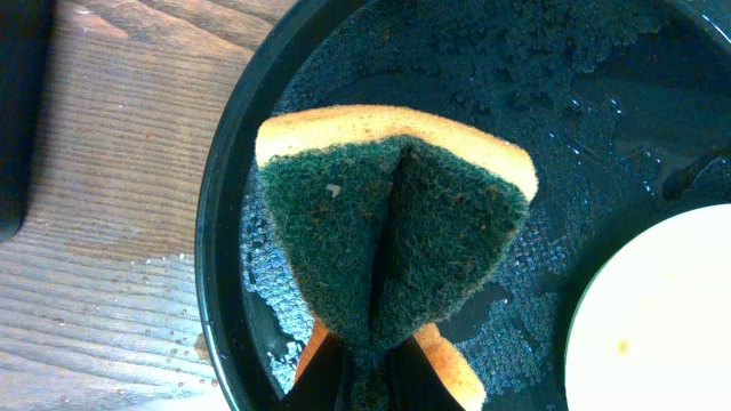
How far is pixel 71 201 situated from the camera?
0.621 feet

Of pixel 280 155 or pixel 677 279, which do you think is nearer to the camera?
pixel 280 155

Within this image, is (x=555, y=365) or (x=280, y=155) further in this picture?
(x=555, y=365)

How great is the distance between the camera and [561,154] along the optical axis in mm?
211

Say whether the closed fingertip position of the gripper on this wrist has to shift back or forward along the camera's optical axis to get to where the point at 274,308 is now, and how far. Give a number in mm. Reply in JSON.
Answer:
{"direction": "forward", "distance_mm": 100}

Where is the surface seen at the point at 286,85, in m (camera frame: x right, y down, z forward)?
(-0.043, -0.063, 0.191)

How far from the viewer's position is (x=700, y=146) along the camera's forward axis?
218mm

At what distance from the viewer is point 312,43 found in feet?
0.625

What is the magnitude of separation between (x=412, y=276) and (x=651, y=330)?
0.212m

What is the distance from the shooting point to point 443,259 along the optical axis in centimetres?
6.9

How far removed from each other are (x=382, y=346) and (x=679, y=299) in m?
0.221

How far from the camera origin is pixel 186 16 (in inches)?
7.59

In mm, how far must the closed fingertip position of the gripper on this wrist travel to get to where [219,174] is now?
119

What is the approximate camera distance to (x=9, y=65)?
0.165m

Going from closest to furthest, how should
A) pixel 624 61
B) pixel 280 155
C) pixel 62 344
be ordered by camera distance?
pixel 280 155 < pixel 62 344 < pixel 624 61

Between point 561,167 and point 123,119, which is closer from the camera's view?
point 123,119

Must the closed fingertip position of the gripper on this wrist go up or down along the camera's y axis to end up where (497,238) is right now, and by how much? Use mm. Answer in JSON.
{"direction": "up", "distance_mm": 28}

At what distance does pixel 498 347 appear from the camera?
0.688 feet

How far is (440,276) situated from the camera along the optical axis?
0.070 metres

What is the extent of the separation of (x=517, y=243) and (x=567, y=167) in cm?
5.2

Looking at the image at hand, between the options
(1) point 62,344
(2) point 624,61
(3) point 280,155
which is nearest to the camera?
(3) point 280,155

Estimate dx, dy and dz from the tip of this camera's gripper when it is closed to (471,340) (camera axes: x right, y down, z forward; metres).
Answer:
(0.059, 0.042, 0.113)

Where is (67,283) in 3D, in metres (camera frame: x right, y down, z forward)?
(-0.156, 0.040, 0.190)

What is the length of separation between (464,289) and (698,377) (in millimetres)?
236

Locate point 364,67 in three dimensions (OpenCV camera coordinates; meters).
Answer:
(-0.002, -0.074, 0.198)

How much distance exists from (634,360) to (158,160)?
0.929 feet

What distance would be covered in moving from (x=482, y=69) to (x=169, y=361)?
0.762 feet
